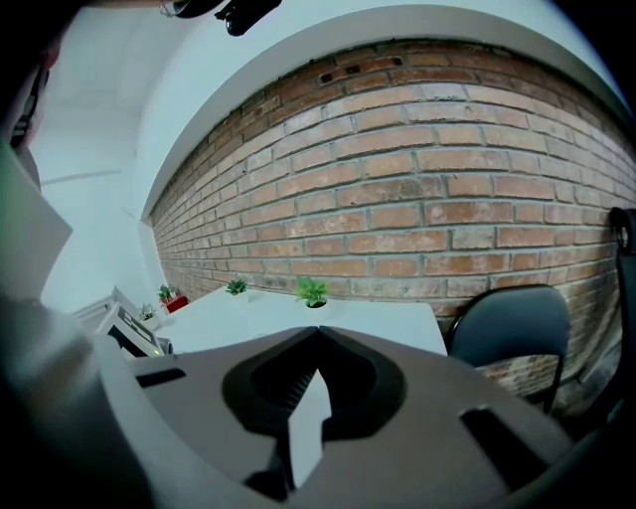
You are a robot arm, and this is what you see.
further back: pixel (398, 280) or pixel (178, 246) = pixel (178, 246)
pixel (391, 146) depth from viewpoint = 10.5 inches
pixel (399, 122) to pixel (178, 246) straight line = 53.3 inches
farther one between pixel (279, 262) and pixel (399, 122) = pixel (279, 262)
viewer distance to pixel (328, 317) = 13.2 inches
